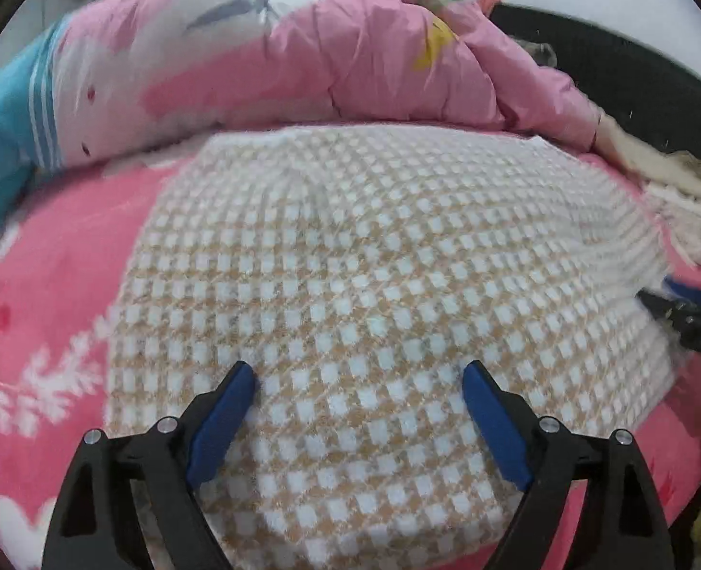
### Judging from the image, how far is point <562, 321> from point <159, 176> (millimetres)?
about 384 mm

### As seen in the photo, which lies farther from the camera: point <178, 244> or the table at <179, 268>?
No table in view, so I can't say.

### Tell me how far it is between the pink flowered quilt at <308, 65> and point <439, 341>. Report lengths in millimetres.
about 339 mm

### point <238, 186> further than 370 mm from cam
Yes or no?
no

